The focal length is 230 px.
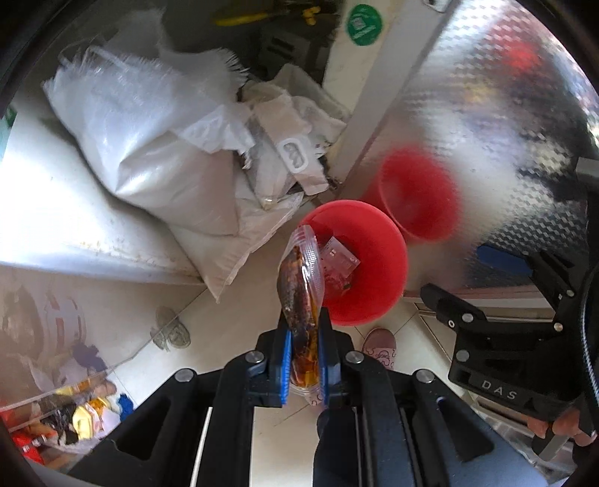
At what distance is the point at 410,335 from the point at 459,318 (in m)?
0.62

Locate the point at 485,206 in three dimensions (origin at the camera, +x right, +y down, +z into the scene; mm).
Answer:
(213, -52, 201)

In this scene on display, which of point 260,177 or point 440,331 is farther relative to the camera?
point 440,331

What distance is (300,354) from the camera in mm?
97

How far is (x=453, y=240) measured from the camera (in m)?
0.29

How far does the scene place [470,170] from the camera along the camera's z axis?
0.628 feet

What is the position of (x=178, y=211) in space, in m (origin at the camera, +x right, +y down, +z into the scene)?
(-0.180, -0.057, 0.292)

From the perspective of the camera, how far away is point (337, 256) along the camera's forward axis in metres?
0.58

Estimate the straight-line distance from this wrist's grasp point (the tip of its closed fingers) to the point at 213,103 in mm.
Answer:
211

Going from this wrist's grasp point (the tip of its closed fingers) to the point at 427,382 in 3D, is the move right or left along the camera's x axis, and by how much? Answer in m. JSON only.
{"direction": "right", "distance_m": 0.041}

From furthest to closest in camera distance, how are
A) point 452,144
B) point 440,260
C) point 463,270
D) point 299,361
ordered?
1. point 440,260
2. point 463,270
3. point 452,144
4. point 299,361

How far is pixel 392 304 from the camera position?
364mm

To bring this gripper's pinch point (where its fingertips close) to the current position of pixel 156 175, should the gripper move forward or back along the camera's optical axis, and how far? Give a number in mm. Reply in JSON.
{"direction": "forward", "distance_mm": 72}

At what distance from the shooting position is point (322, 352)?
0.264ft

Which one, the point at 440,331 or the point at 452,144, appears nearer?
the point at 452,144

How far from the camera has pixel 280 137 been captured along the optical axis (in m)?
0.34

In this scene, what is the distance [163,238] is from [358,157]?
0.35 metres

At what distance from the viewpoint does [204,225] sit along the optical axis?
38.0 centimetres

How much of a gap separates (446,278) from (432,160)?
242mm

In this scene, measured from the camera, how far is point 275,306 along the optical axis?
0.60m

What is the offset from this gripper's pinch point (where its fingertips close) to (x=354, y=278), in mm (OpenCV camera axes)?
(134, 36, 457)

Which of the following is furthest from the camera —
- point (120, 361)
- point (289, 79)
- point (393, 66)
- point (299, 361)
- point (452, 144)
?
point (120, 361)

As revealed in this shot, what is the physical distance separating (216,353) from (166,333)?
0.16 meters

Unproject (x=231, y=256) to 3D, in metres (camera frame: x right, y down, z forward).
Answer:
(-0.146, 0.011, 0.455)

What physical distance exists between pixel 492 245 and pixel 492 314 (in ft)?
0.54

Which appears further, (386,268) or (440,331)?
(440,331)

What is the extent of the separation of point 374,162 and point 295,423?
0.70 m
